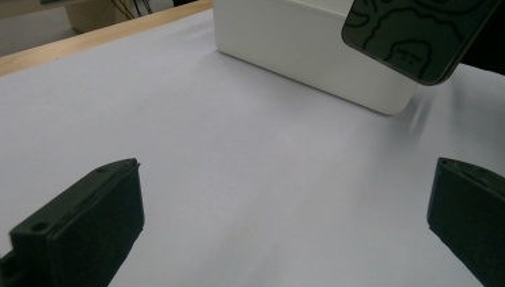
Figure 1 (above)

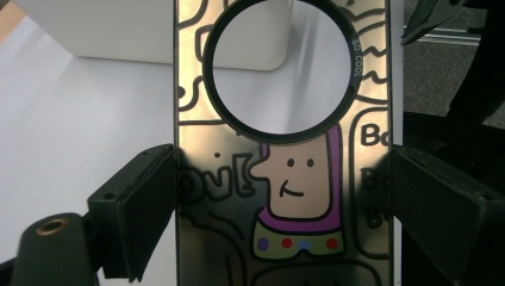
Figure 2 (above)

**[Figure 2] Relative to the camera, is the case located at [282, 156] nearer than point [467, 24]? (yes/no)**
yes

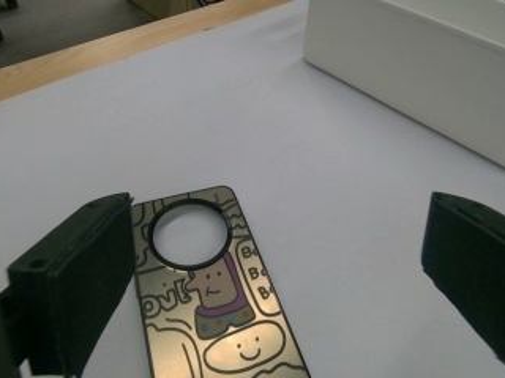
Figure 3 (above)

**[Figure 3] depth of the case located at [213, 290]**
205 millimetres

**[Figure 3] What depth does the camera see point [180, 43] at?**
413 millimetres

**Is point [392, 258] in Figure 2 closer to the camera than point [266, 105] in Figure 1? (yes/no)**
yes

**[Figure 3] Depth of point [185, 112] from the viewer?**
327 millimetres

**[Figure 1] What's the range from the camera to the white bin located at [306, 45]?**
336 millimetres

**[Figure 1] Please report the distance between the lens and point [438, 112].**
350 millimetres

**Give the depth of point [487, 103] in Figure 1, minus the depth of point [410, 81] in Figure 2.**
-543 millimetres

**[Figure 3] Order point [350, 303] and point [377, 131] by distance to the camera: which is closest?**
point [350, 303]

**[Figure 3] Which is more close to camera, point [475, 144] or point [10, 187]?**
point [10, 187]

